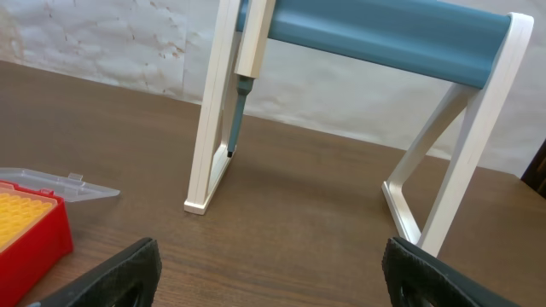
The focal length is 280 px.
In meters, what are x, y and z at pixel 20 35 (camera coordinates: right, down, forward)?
(-0.532, -0.256, 0.591)

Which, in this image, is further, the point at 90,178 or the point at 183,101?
the point at 183,101

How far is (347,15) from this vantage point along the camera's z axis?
0.272m

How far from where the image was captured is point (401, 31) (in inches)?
10.62

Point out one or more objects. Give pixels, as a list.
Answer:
- pipette (243,85)

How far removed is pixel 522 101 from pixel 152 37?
785 millimetres

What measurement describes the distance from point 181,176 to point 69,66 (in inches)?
17.54

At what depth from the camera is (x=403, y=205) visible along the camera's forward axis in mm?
416

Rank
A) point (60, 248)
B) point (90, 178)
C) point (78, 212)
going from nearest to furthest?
point (60, 248) → point (78, 212) → point (90, 178)

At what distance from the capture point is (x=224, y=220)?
1.122 ft

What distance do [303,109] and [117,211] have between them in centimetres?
42.0

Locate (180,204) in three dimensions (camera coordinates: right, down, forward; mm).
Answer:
(-114, 61, 350)

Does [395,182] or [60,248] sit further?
[395,182]

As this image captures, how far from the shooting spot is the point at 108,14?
556 mm

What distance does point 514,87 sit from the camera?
0.576 m

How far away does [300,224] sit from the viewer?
1.186 feet

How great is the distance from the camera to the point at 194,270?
0.904ft

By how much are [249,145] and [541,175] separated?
66.7cm
